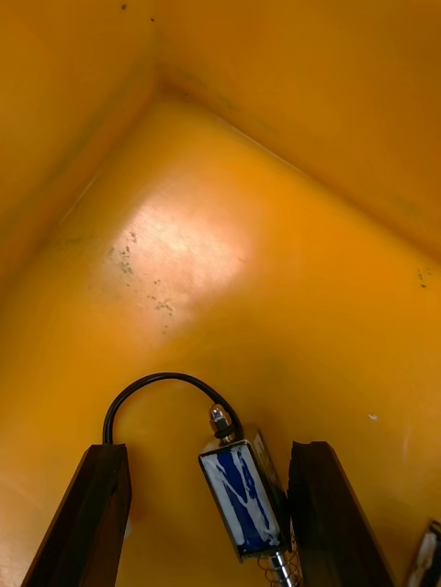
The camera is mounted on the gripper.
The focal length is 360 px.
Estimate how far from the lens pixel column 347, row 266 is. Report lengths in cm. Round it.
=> Looks like 12 centimeters.
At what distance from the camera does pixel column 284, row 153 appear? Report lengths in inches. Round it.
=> Looks like 5 inches.
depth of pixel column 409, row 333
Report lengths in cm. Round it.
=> Maybe 12 centimeters.
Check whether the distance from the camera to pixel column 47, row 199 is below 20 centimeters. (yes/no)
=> Yes
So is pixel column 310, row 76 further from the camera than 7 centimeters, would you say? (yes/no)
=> Yes
